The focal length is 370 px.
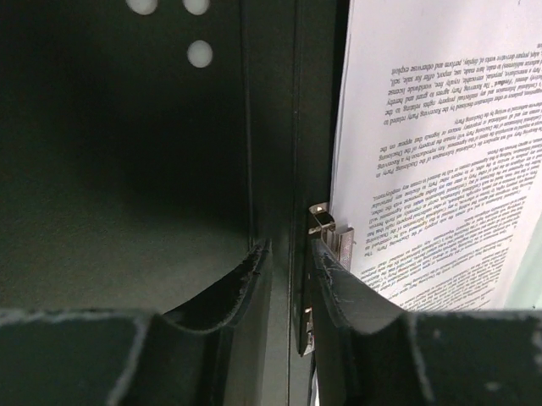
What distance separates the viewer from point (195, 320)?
74 mm

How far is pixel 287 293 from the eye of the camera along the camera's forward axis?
0.181 metres

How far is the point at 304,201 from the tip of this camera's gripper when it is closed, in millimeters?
23

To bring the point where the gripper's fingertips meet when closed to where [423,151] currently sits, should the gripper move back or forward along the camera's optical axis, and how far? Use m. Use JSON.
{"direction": "forward", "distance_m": 0.037}

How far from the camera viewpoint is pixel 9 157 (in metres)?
0.101

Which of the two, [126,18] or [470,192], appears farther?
[470,192]

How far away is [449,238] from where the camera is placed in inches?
9.40

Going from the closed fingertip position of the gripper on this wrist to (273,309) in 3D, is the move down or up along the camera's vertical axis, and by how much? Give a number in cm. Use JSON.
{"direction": "down", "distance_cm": 3.3}

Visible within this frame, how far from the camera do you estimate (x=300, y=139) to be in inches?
5.65

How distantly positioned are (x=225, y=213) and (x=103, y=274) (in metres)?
0.047

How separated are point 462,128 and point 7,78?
19.8cm

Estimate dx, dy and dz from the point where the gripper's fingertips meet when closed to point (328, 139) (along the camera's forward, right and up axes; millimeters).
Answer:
(1, 16, 45)

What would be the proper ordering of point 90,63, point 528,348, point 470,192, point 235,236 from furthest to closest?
1. point 470,192
2. point 235,236
3. point 90,63
4. point 528,348

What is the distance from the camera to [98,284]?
0.426ft

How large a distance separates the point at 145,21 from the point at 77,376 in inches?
3.86

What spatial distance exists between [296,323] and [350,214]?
0.067 meters

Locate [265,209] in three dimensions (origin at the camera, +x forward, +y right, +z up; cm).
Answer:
(15.0, -0.2, -0.3)

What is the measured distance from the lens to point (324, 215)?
0.168m

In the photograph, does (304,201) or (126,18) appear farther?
(304,201)

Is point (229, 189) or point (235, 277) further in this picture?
point (229, 189)

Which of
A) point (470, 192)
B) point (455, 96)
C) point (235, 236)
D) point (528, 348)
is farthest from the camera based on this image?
point (470, 192)

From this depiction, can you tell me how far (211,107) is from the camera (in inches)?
4.78

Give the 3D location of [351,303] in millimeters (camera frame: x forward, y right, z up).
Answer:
(83, 19, -23)

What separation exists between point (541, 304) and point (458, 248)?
0.910 feet

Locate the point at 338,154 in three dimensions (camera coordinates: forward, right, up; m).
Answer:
(0.156, 0.029, 0.021)

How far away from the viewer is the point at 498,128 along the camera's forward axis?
8.25 inches
